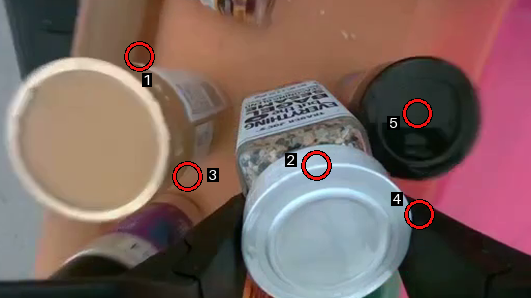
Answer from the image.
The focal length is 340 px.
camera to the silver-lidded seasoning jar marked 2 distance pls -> The camera's distance to the silver-lidded seasoning jar marked 2 comes out to 3.0 inches.
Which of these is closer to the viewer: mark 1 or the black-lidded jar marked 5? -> Measured from the camera, the closer of mark 1 and the black-lidded jar marked 5 is the black-lidded jar marked 5.
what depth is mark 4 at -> The camera is separated from mark 4 by 3.3 inches.
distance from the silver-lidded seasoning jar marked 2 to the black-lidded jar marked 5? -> The estimated distance from the black-lidded jar marked 5 to the silver-lidded seasoning jar marked 2 is 2.1 inches.
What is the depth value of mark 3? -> The camera sees mark 3 at a depth of 9.1 inches.
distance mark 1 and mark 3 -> Measured point to point, mark 1 and mark 3 are 3.3 inches apart.
